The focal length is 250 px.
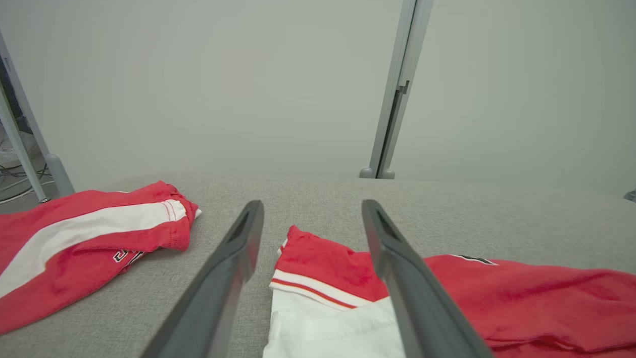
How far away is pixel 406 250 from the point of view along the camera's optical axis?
0.077 metres

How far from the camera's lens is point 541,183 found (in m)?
0.852

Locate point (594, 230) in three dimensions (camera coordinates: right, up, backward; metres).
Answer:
(0.425, -0.078, -0.354)

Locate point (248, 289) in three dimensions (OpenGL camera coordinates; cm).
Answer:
(-6.3, -10.2, -22.3)

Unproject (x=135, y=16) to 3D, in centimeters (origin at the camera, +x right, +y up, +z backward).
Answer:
(-42.9, 38.2, -57.4)

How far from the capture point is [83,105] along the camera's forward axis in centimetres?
65.7

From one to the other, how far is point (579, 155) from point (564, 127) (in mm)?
151

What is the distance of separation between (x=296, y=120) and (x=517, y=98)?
644mm

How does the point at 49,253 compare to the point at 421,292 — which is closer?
the point at 421,292

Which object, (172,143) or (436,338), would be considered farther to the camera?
(172,143)

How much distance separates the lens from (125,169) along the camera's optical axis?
0.755 m

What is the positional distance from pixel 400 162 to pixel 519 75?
396 millimetres

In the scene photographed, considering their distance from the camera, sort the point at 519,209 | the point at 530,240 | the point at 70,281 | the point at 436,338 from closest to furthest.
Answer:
the point at 436,338 → the point at 70,281 → the point at 530,240 → the point at 519,209

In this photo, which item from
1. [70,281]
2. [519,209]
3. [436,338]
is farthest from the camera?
[519,209]

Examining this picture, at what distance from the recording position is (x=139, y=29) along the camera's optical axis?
586 mm

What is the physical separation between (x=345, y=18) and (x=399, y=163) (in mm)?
434

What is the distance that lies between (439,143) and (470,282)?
650 millimetres

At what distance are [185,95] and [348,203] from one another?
1.846 feet

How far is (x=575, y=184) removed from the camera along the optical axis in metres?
0.863

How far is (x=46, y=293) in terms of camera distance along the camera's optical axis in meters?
0.193

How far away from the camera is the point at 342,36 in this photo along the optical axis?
24.45 inches

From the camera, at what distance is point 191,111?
27.03 inches

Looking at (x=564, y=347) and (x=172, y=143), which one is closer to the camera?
(x=564, y=347)
